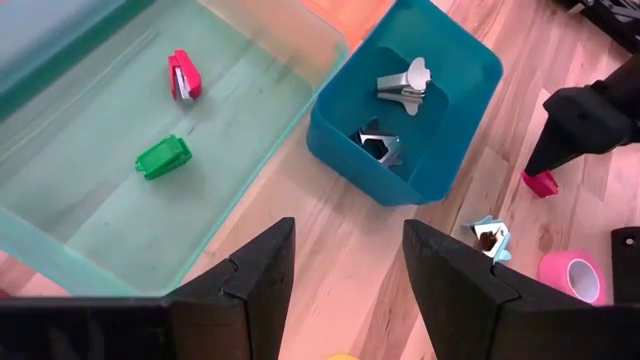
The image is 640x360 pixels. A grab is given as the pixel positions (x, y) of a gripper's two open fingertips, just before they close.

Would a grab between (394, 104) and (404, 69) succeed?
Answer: Yes

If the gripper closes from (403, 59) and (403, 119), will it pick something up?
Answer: Yes

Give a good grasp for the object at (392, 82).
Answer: [[398, 60], [407, 119]]

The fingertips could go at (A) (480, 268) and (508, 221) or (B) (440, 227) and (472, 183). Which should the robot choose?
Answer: A

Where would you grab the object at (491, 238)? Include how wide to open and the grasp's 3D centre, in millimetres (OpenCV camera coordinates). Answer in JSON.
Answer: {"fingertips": [[471, 253], [498, 215]], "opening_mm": 58, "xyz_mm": [168, 52, 330]}

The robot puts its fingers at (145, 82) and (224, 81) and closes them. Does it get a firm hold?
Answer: Yes

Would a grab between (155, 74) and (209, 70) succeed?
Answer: Yes

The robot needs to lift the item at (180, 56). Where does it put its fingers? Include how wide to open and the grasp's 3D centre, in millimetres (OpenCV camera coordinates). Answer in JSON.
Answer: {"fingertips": [[157, 81], [213, 81]], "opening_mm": 45, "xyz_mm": [-118, -88, 281]}

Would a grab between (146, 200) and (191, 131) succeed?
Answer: Yes

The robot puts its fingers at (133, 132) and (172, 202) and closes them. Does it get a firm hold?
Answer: Yes

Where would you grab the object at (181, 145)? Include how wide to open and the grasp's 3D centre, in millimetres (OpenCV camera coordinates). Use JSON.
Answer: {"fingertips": [[149, 141], [178, 180]], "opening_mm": 39, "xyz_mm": [-125, -17, 256]}

